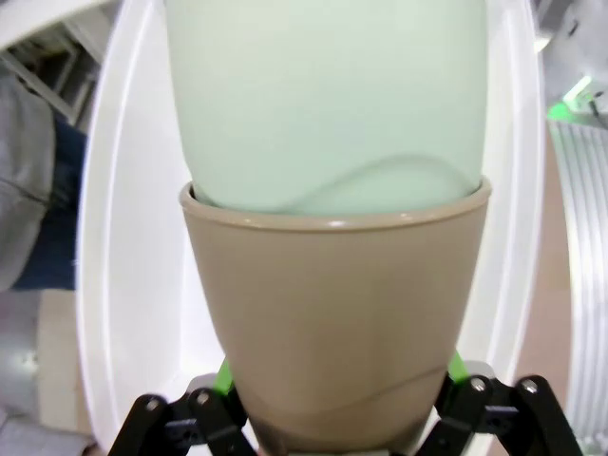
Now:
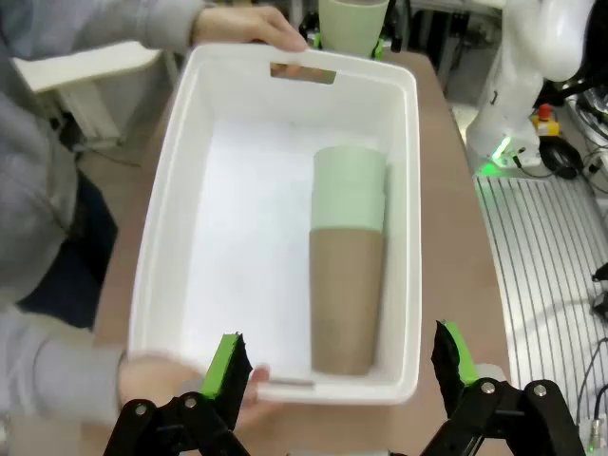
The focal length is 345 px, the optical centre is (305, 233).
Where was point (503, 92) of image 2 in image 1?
[584, 24]
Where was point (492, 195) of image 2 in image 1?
[561, 143]
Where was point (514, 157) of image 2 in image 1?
[590, 101]
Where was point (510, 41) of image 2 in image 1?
out of view
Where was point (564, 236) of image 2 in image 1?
out of view
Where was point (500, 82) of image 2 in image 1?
[582, 10]
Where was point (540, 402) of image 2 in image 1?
on the gripper
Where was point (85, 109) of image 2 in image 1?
[95, 37]
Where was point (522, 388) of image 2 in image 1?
[569, 391]
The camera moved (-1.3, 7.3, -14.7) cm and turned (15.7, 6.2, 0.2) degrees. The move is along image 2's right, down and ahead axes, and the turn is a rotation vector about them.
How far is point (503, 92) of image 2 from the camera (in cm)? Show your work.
In image 1: (584, 24)
Lens distortion: too large to triangulate
Estimated depth: about 63.7 cm
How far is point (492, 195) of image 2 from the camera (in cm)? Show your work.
In image 1: (561, 143)
Lens distortion: too large to triangulate
Estimated depth: about 72.6 cm
